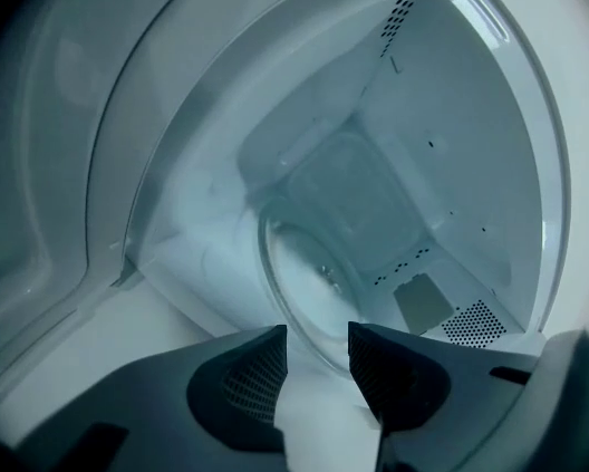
What depth would a depth sensor at the camera report for the spot at x=384, y=210 in millimeters? 286 mm
How far is the spot at x=300, y=269 from where the picture was taken in millimeters? 204 mm
How far away does the spot at x=445, y=281 sit from the point where this was shot in millimeters? 199 mm
If you stretched a string from the spot at x=289, y=272 straight to the spot at x=445, y=281, how long would it be in millimeters? 245 mm
Which is nearer to us in this shot, the spot at x=289, y=272 or the spot at x=380, y=310? the spot at x=289, y=272
How much distance lies between the spot at x=380, y=310 and the spot at x=330, y=291, point to point in millimeters? 125 mm
whether the spot at x=358, y=260 is farther from the viewer than the spot at x=330, y=291
Reply YES or NO. YES
need distance the spot at x=384, y=210 to the spot at x=300, y=269
[millimeters] 200 mm
